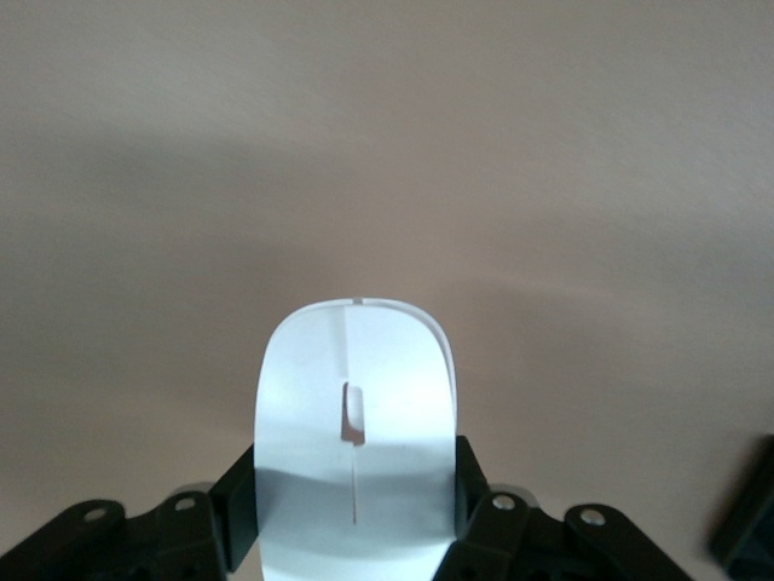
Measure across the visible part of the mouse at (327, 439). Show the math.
True size ≈ 5.4 cm
Opposite edges: (255, 439), (454, 439)
Size in pixels = 454 − 255 = 199 px
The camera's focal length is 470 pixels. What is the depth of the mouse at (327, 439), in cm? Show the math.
Depth = focal length × true size / size in pixels = 470 × 5.4 / 199 = 12.8 cm
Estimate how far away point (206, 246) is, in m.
0.254
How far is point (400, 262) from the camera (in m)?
0.242
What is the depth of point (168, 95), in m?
0.236
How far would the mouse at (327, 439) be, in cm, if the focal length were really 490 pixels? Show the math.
Depth = focal length × true size / size in pixels = 490 × 5.4 / 199 = 13.3 cm
